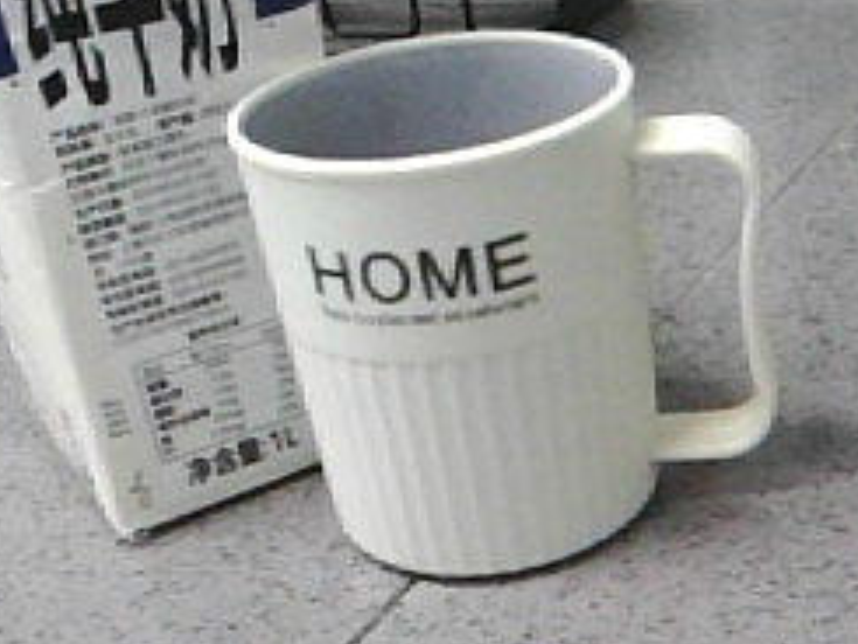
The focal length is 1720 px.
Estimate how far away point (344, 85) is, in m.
0.38
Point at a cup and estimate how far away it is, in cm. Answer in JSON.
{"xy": [439, 183], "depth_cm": 32.2}
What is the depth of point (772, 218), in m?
0.53
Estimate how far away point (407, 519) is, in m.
0.37
